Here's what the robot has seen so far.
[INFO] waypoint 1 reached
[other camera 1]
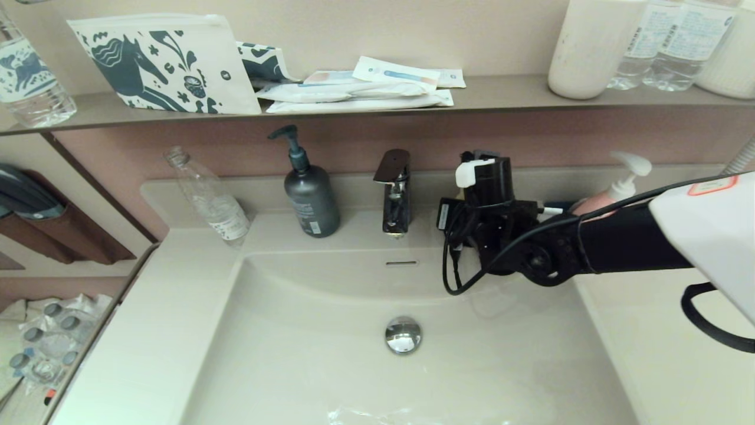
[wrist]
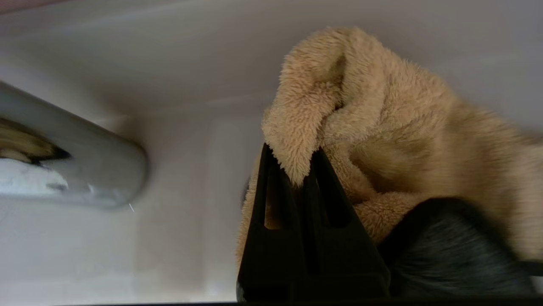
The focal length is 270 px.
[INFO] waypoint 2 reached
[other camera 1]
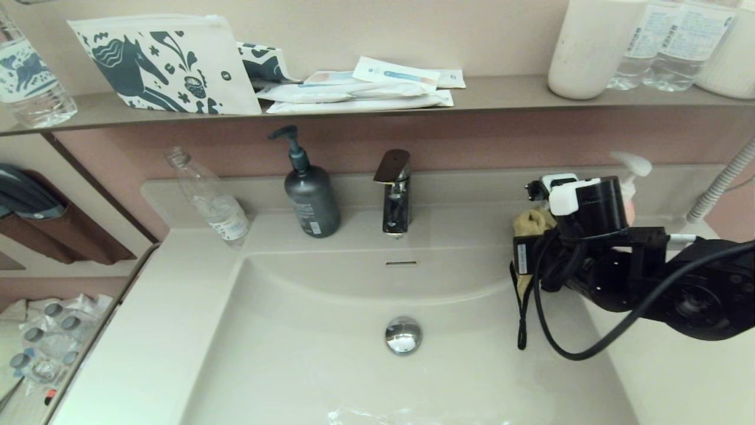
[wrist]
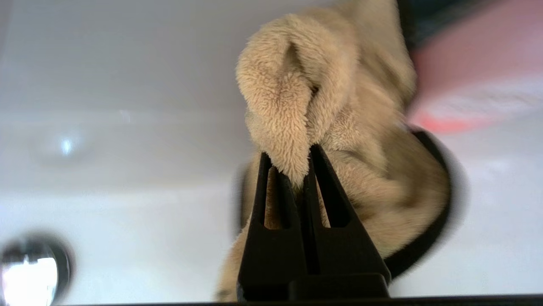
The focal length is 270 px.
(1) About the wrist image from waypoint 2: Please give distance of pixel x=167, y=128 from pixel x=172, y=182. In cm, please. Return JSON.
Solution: {"estimate_cm": 5.2}
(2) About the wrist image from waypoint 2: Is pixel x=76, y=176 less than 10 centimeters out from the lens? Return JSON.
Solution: {"estimate": false}
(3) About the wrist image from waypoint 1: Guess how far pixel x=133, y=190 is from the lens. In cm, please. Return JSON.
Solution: {"estimate_cm": 28.6}
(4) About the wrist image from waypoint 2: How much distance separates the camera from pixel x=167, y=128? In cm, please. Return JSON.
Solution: {"estimate_cm": 26.3}
